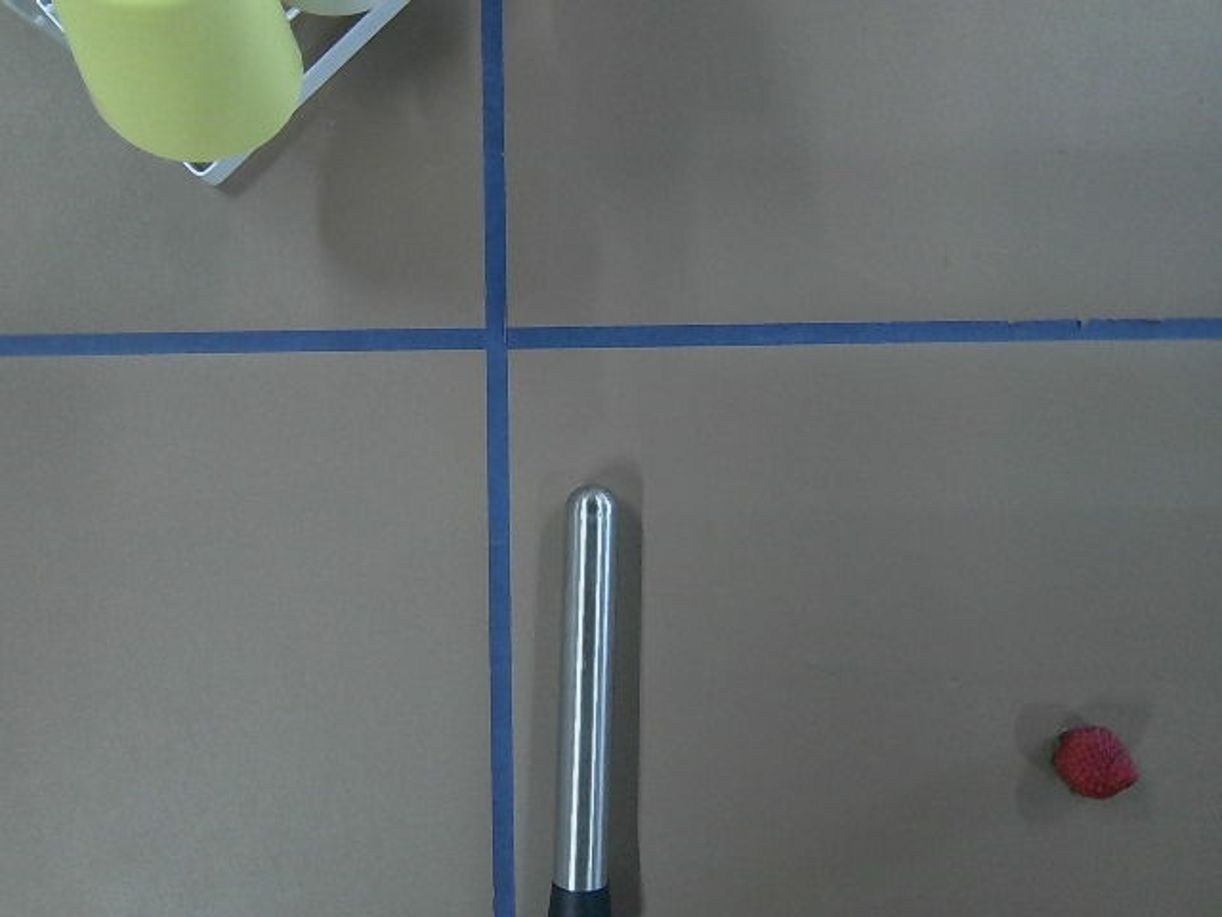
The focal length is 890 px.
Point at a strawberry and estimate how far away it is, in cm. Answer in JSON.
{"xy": [1093, 763], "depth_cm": 37.6}
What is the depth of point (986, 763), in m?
0.402
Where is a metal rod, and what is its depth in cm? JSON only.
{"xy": [592, 507], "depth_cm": 38.8}
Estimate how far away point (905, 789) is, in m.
0.402
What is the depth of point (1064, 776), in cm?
38.6
